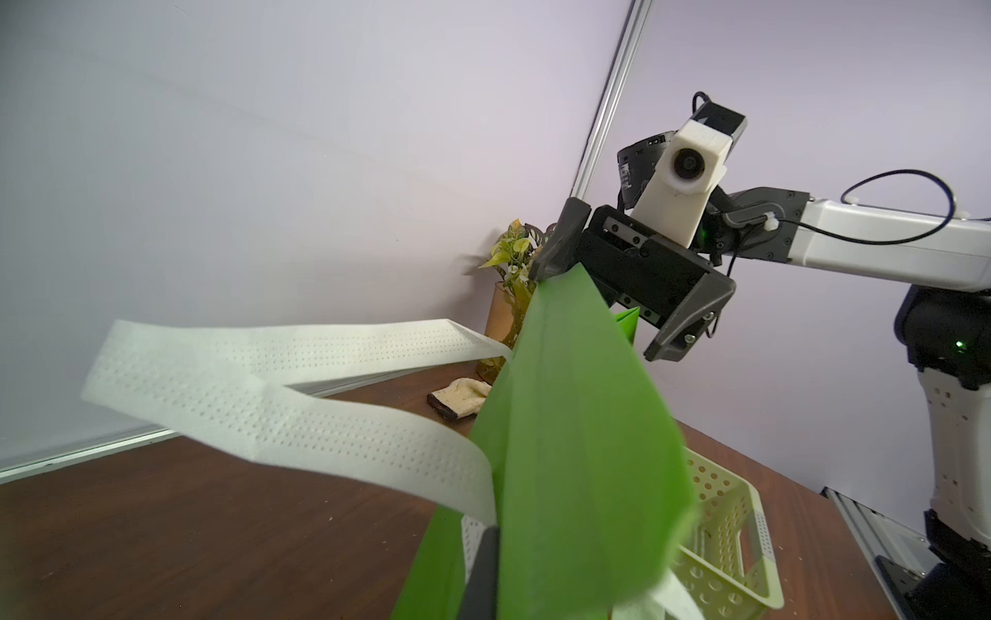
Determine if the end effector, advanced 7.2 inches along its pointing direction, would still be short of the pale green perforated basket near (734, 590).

No

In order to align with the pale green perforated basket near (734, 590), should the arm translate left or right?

Right

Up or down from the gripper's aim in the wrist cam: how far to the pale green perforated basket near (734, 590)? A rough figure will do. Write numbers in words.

Down by eight inches

